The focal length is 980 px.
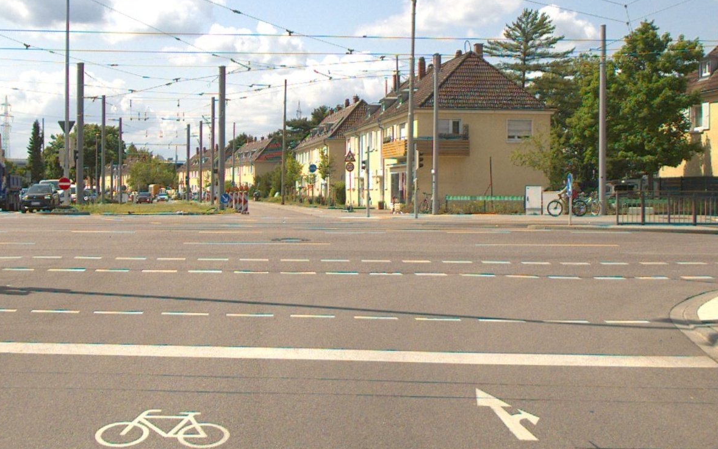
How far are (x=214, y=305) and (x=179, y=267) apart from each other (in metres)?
4.34

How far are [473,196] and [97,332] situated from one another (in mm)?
44831

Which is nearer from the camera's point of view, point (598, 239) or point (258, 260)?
point (258, 260)

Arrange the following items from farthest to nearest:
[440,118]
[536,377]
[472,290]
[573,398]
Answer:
[440,118] → [472,290] → [536,377] → [573,398]

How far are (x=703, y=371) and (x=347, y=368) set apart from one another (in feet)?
9.89

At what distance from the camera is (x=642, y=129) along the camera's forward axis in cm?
4898

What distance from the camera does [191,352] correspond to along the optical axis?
27.9ft

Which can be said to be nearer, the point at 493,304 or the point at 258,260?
the point at 493,304

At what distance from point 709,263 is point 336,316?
9.01 metres

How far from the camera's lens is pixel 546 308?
39.5 feet

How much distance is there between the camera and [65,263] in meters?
15.6

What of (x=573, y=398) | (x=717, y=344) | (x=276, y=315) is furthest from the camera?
(x=276, y=315)

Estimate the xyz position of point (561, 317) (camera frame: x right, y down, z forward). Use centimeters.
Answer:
(231, 101, 1147)

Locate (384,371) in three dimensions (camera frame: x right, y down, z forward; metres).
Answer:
(0.20, 1.13, 8.03)

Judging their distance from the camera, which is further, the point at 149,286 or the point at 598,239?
the point at 598,239

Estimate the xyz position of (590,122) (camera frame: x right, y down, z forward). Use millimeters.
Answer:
(11750, -4932, 50650)

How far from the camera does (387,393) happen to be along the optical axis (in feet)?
23.5

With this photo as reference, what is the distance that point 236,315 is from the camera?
35.4 feet

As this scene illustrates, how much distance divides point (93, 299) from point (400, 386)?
5.72 m

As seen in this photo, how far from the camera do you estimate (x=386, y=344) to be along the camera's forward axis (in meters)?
9.36

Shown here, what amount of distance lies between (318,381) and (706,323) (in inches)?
211

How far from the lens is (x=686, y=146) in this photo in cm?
4909

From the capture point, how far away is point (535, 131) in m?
64.6
